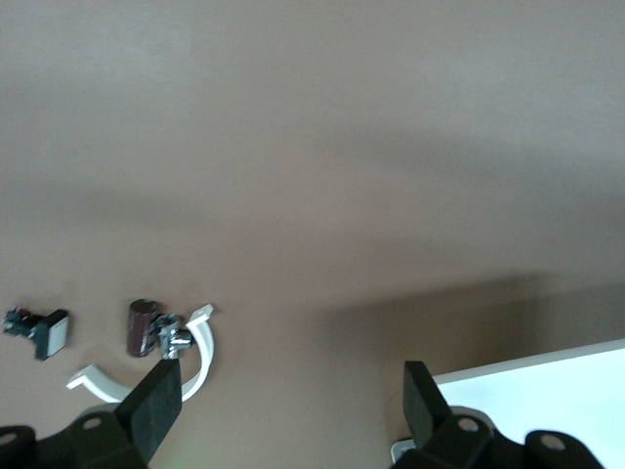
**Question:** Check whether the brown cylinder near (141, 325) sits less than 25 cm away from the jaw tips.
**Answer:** No.

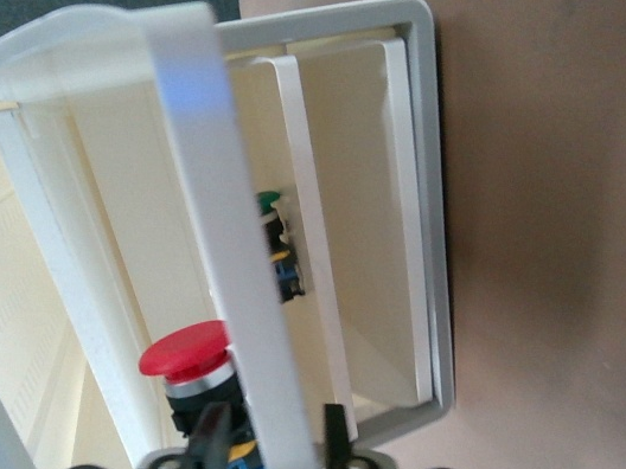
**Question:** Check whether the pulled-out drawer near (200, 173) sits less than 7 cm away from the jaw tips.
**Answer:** No.

